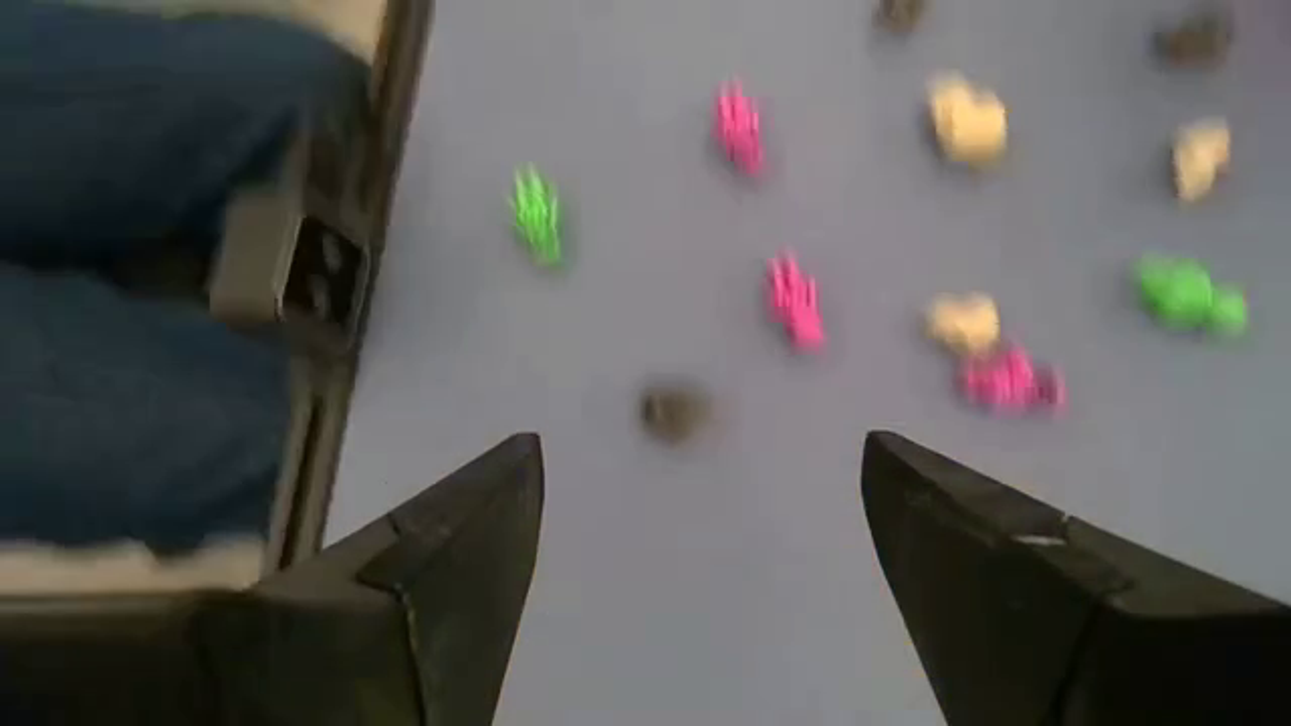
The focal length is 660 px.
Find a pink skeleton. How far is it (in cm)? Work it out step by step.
Pixel: (791, 289)
Edges: (785, 252), (802, 350)
Apparent size = √((802 − 785)² + (350 − 252)²) = 99 px
Physical size ≈ 3.8 cm
Depth = focal length × physical size / apparent size = 660 × 3.8 / 99 = 25.3 cm
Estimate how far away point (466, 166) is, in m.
0.276
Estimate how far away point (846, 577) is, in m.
0.231
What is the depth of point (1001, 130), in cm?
24.5
